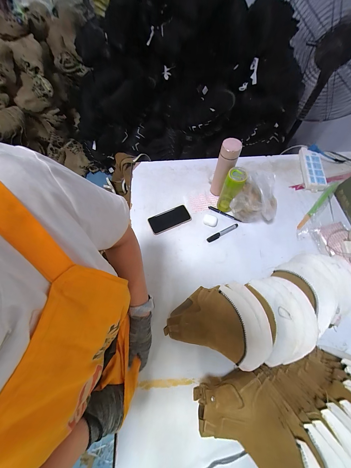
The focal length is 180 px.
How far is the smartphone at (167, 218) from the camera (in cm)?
70.8
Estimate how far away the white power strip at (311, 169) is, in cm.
79.5
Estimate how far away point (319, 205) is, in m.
0.731
